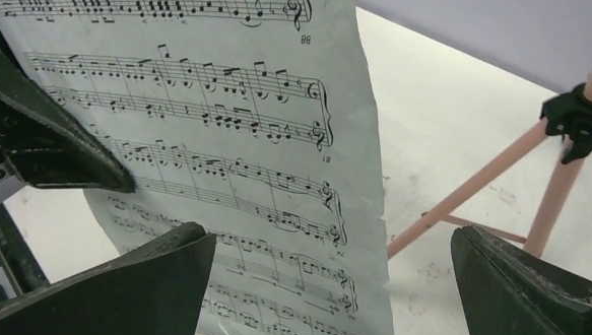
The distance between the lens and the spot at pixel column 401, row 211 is 0.570 meters.
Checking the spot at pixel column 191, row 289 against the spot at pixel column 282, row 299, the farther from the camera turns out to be the spot at pixel column 282, row 299.
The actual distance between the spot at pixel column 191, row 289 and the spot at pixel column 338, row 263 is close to 0.078 meters.
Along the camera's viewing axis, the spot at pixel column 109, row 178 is 0.238 meters out.
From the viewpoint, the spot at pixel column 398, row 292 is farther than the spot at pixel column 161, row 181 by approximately 0.281 meters.
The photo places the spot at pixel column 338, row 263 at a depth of 0.193 meters.
